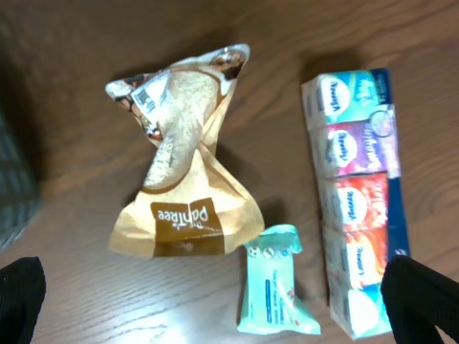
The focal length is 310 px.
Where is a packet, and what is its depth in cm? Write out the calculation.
Location: (192, 215)
Edge pixels: (172, 64), (188, 254)
Span in pixels = sqrt((188 - 172)^2 + (254 - 64)^2) = 191 px
Real span: about 18.6 cm
Depth = focal length * real span / span in pixels = 310 * 18.6 / 191 = 30.2 cm
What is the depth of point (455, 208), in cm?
37.5
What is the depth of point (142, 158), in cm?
34.1
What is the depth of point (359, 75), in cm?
30.7
